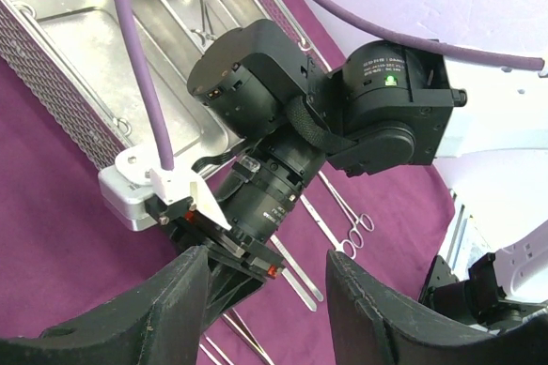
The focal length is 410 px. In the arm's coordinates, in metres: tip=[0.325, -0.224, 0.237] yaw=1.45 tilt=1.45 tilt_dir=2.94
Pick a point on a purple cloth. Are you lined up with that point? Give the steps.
Purple cloth: at (7, 251)
Where the gripper would land if lowered vertically: (92, 355)
Error right in the image ≈ -0.075 m
Error up in the image ≈ 0.060 m
Image right, in the arm's axes = (cos(yaw), sin(yaw)) = (cos(1.45), sin(1.45)) = (0.121, 0.993)
Image up, in the arm's axes = (-sin(yaw), cos(yaw)) = (-0.993, 0.121)
Move = error right × image right + error up × image up = -0.075 × (0.121, 0.993) + 0.060 × (-0.993, 0.121) = (-0.069, -0.067) m
Goal = tip + move = (0.325, -0.224) + (-0.069, -0.067) = (0.256, -0.291) m
Distance to move = √((-0.069)² + (-0.067)²) = 0.096 m
Lined up (within 0.02 m)? 0.096 ≥ 0.02, so no
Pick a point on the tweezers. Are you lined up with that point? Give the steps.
Tweezers: at (253, 344)
Where the gripper would land if lowered vertically: (92, 355)
Error right in the image ≈ 0.143 m
Error up in the image ≈ 0.027 m
Image right, in the arm's axes = (cos(yaw), sin(yaw)) = (cos(1.45), sin(1.45)) = (0.121, 0.993)
Image up, in the arm's axes = (-sin(yaw), cos(yaw)) = (-0.993, 0.121)
Move = error right × image right + error up × image up = 0.143 × (0.121, 0.993) + 0.027 × (-0.993, 0.121) = (-0.010, 0.145) m
Goal = tip + move = (0.325, -0.224) + (-0.010, 0.145) = (0.315, -0.079) m
Distance to move = √((-0.010)² + 0.145²) = 0.145 m
Lined up (within 0.02 m)? 0.145 ≥ 0.02, so no
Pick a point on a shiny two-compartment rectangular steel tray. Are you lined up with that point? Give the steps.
Shiny two-compartment rectangular steel tray: at (103, 119)
Where the gripper would land if lowered vertically: (92, 355)
Error right in the image ≈ -0.048 m (measured in the arm's xy plane; from this camera angle, the point appears right of the landing spot)
Error up in the image ≈ 0.151 m
Image right, in the arm's axes = (cos(yaw), sin(yaw)) = (cos(1.45), sin(1.45)) = (0.121, 0.993)
Image up, in the arm's axes = (-sin(yaw), cos(yaw)) = (-0.993, 0.121)
Move = error right × image right + error up × image up = -0.048 × (0.121, 0.993) + 0.151 × (-0.993, 0.121) = (-0.156, -0.029) m
Goal = tip + move = (0.325, -0.224) + (-0.156, -0.029) = (0.169, -0.253) m
Distance to move = √((-0.156)² + (-0.029)²) = 0.159 m
Lined up (within 0.02 m)? 0.159 ≥ 0.02, so no
